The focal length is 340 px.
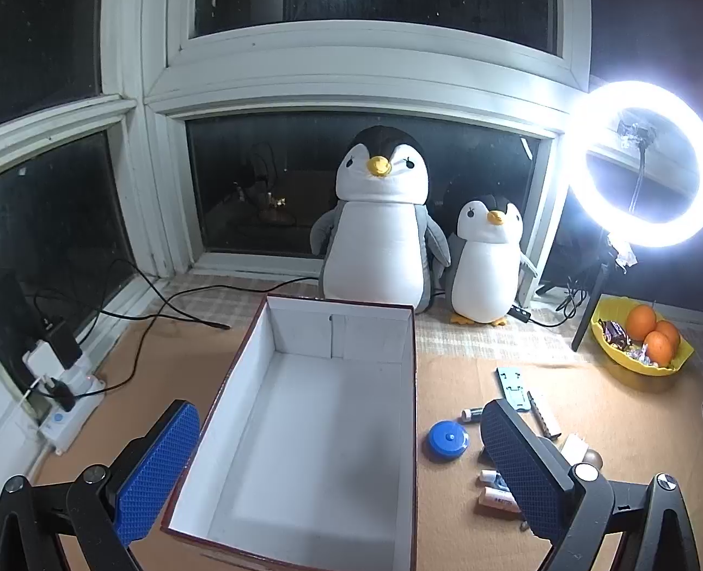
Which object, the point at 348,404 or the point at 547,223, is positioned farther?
the point at 547,223

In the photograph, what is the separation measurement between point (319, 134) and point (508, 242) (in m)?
0.35

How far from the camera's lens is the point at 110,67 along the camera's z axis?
36.8 cm

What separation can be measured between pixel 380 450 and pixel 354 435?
3.6 centimetres

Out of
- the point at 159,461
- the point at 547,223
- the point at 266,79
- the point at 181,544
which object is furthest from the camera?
the point at 547,223

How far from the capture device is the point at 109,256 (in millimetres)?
509

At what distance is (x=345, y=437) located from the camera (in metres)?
0.36

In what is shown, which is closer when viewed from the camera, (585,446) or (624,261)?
(585,446)

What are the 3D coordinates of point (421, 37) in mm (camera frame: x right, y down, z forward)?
(102, -353, 372)

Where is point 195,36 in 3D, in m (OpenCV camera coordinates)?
(-0.254, -0.425, 0.400)

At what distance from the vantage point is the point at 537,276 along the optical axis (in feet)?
1.67

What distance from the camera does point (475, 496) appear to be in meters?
0.29

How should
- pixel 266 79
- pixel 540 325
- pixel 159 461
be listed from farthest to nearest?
pixel 540 325, pixel 266 79, pixel 159 461

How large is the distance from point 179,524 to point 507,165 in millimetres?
658

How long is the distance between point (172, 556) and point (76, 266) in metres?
0.47

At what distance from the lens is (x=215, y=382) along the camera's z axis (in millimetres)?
416

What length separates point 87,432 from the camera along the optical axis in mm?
312

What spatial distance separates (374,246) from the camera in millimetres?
471

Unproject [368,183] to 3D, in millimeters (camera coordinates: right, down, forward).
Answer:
(24, -139, 442)

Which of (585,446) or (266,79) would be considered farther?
(266,79)

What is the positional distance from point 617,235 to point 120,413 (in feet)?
2.59

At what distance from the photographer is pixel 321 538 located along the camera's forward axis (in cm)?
25.5

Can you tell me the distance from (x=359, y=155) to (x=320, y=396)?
0.33 metres
